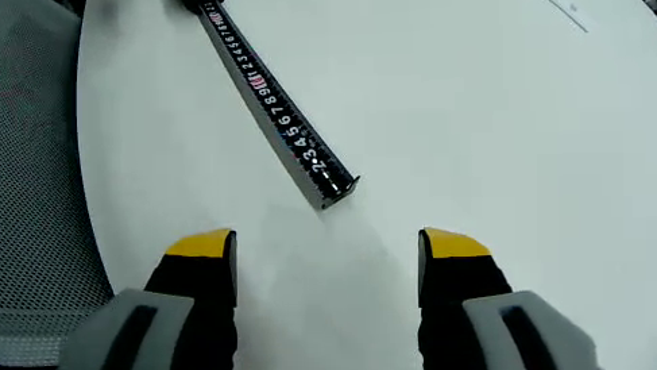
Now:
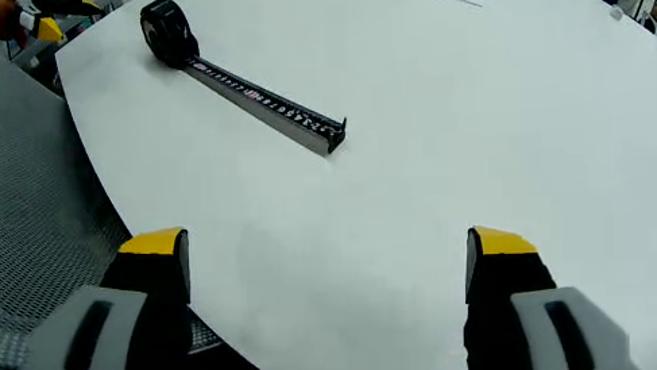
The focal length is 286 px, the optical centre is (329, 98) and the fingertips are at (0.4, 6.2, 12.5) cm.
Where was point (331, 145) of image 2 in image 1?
[327, 202]
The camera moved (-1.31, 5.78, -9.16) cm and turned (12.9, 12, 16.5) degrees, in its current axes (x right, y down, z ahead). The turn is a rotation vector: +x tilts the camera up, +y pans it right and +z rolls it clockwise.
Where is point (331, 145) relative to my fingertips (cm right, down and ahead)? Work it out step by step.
Match in image 1: (327, 202)
Lens distortion: small
With the camera's turn undone = (327, 202) rotated by (-12.9, -12, -16.5) degrees = (307, 289)
Shift in y = 289 - 145 = 144 px
Pixels from centre = 289 - 98 = 191 px
Depth = (focal length · move down - pixels from centre · move ahead) / shift = (286 · 5.78 - 191 · (-9.16)) / 144 = (1653.08 - (-1749.56)) / 144 = 3402.64 / 144 = 23.6 cm
Right of the camera = (x - centre x) · depth / focal length = (331 - 329) · 23.6 / 286 = 0.2 cm
Down from the camera = (y - centre y) · depth / focal length = (145 - 98) · 23.6 / 286 = 3.9 cm
Offset = (right, down, depth) - fingertips = (0.2, 3.9, 23.6) - (0.4, 6.2, 12.5) = (-0.2, -2.3, 11.1) cm
Between the fingers? no
